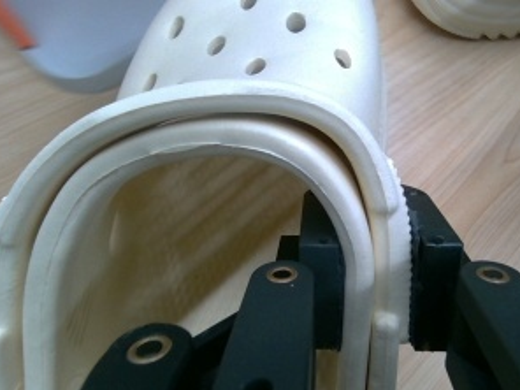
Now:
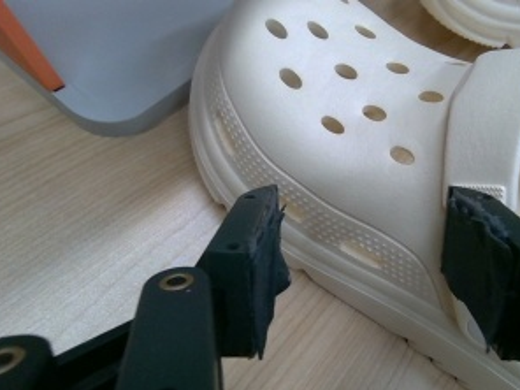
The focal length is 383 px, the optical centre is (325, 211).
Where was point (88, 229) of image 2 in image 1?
hidden
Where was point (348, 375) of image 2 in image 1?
hidden
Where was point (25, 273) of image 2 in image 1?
out of view
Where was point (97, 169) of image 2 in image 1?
[61, 121]
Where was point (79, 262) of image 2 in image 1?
hidden
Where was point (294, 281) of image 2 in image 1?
hidden
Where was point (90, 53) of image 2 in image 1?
[65, 18]
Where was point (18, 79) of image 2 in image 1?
[2, 41]
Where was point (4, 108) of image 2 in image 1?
out of view
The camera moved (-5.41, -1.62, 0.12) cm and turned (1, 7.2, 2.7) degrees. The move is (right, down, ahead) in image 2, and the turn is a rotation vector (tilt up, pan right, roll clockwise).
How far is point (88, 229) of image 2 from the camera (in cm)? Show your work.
In image 1: hidden, so can't triangulate
Depth ≈ 16.1 cm
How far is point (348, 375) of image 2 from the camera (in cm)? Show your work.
In image 1: hidden, so can't triangulate
Depth ≈ 17.0 cm
